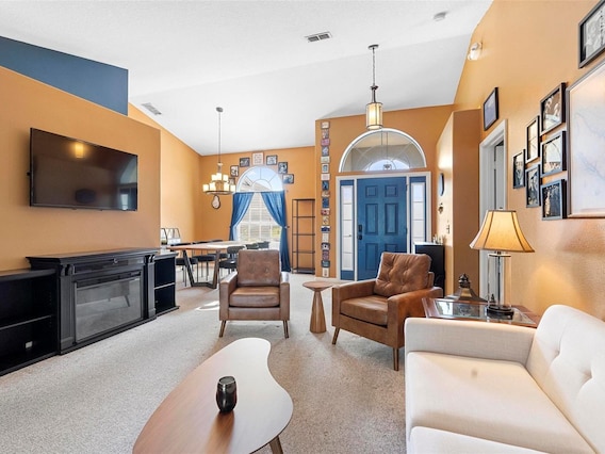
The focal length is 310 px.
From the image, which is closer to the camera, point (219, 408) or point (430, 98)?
point (219, 408)

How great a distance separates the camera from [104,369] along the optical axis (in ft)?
7.97

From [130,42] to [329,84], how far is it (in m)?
3.14

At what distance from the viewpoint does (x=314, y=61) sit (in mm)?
4659

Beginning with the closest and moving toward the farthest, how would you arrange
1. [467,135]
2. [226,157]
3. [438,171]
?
[467,135], [438,171], [226,157]

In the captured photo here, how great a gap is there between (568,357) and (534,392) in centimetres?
22

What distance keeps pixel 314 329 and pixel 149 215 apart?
272 cm

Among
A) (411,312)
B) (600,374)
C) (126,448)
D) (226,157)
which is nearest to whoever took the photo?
(600,374)

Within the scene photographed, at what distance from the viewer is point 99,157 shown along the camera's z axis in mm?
3323

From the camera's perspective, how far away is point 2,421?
5.78 ft

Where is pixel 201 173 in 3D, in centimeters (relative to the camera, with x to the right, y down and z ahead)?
(-291, -155, 885)

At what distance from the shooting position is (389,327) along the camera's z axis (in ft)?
8.37

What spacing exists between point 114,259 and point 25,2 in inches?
94.3

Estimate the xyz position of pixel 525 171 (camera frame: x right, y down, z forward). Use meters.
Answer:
(1.76, -0.45, 2.55)

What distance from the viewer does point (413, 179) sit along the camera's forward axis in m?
6.04

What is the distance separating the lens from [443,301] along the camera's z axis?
2537mm

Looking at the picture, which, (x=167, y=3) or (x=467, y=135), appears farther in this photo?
(x=467, y=135)

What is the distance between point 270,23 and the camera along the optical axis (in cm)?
340

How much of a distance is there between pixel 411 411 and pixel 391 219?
5.11m

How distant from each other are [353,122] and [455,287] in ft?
12.7

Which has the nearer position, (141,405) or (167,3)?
(141,405)

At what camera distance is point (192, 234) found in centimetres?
845

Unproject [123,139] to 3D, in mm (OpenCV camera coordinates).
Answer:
(-2242, -1098, 3790)
